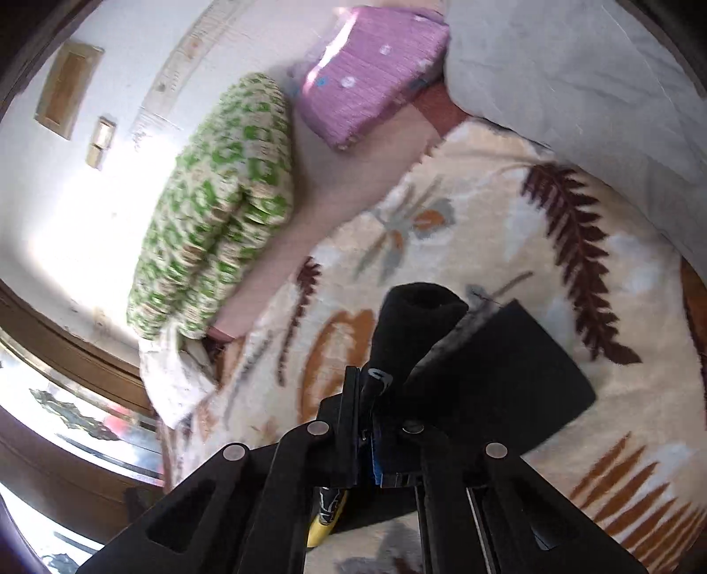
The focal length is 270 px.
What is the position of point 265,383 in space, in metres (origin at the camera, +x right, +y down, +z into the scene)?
(-0.158, 0.131, 0.417)

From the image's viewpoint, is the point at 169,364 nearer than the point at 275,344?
No

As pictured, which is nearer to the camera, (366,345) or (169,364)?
(366,345)

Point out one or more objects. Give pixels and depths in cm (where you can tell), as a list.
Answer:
- yellow tag (322, 525)
- grey quilt (596, 88)
- purple pillow (376, 66)
- pants (522, 379): 14.5 cm

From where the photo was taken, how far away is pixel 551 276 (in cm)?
16.7

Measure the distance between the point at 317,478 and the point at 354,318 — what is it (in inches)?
10.18

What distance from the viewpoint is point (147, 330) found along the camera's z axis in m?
0.435

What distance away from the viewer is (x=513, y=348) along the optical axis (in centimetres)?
15.7

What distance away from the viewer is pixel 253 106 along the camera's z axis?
31.4 cm

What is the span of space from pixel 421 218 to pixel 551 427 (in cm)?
26.1

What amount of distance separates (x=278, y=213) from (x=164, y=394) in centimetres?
64.7

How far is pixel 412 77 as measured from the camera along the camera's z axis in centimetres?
25.1

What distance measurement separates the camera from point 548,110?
0.445 feet

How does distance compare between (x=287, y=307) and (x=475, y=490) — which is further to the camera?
(x=287, y=307)

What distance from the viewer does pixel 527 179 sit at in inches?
8.19

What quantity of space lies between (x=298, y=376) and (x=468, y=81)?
16.98 inches

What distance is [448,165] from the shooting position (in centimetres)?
31.2

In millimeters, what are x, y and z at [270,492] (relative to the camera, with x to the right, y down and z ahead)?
(-22, 45, 51)
